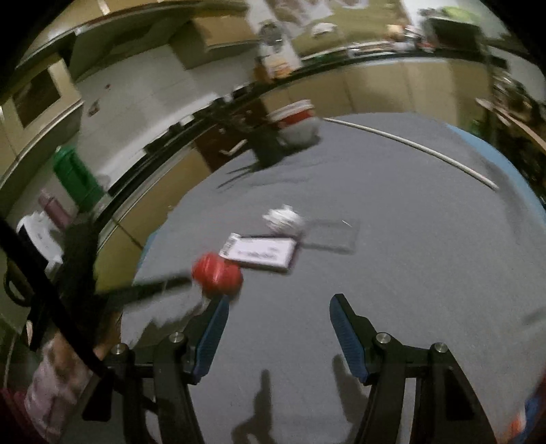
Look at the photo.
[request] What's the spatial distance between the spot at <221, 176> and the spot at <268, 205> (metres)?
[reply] 0.318
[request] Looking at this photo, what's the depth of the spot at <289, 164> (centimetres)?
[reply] 45.9
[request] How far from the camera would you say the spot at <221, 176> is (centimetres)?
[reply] 61.5
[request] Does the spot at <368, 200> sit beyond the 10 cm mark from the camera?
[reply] Yes.
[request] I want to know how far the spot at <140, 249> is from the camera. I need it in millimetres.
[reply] 596
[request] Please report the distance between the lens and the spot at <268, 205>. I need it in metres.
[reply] 0.374
